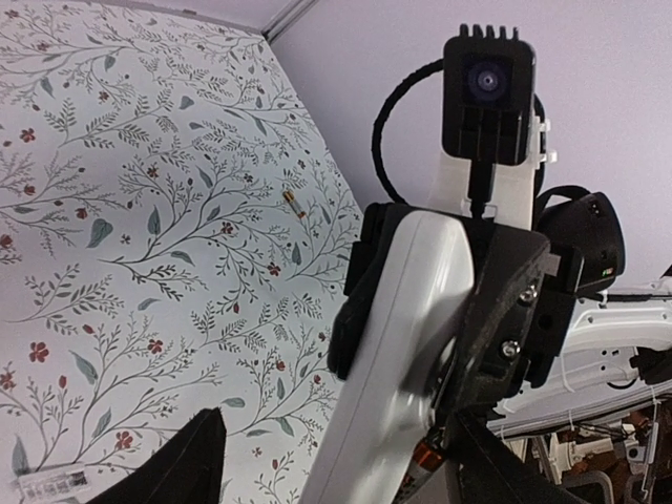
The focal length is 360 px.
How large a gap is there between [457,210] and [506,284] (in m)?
0.068

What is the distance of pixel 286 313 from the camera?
41.3 centimetres

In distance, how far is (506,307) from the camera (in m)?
0.086

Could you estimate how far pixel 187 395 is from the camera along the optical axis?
28.2 cm

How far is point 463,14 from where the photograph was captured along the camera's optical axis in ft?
1.667

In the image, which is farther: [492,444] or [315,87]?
[315,87]

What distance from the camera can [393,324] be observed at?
7.5cm

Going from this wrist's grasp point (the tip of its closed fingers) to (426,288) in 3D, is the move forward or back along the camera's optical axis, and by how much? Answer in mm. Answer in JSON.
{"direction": "back", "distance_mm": 17}

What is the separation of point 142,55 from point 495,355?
1.660 ft

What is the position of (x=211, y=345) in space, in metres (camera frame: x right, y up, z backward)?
(-0.117, -0.096, -0.323)

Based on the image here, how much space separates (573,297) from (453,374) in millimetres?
95

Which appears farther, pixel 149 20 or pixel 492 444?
pixel 149 20

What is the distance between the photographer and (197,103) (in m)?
0.434

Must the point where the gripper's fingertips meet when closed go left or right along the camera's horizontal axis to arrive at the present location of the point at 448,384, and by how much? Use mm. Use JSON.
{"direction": "right", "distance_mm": 23}

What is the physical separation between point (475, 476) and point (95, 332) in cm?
28.7

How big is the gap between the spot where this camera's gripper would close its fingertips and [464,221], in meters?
0.088

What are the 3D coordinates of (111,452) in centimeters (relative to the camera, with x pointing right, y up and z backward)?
(-17.2, -16.0, -21.0)

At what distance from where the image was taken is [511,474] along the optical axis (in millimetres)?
58

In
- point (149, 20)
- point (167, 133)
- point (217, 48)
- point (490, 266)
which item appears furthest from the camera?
point (217, 48)

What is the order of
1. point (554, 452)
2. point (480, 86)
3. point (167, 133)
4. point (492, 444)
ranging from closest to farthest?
point (492, 444) < point (480, 86) < point (167, 133) < point (554, 452)

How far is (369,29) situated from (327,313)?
1.733 feet

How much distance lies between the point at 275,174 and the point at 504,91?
0.415m

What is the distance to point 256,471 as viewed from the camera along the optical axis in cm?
29.6

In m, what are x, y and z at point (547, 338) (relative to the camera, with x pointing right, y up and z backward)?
(0.088, -0.038, -0.126)

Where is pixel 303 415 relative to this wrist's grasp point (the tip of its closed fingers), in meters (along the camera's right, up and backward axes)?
(-0.033, -0.135, -0.276)

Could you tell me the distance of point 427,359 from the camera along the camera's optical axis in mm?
76

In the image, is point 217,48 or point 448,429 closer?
point 448,429
